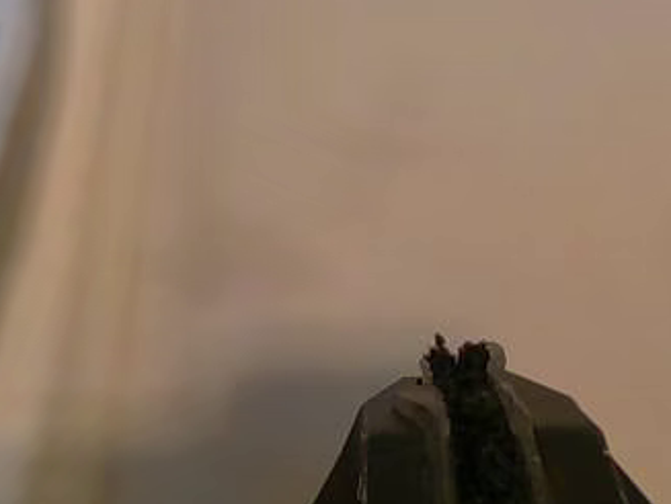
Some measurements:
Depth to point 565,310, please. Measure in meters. Roughly 0.131 meters from the viewpoint.
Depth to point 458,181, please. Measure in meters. Roughly 0.145 meters from the viewpoint.
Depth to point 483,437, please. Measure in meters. Roughly 0.077 meters from the viewpoint.
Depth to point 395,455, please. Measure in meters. Roughly 0.075 meters from the viewpoint.
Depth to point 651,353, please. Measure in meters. Roughly 0.125 meters from the viewpoint.
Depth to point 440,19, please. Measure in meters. Roughly 0.160 meters from the viewpoint.
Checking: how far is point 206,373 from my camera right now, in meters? Roughly 0.140 meters from the viewpoint.
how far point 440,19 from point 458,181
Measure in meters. Around 0.035 meters, point to point.
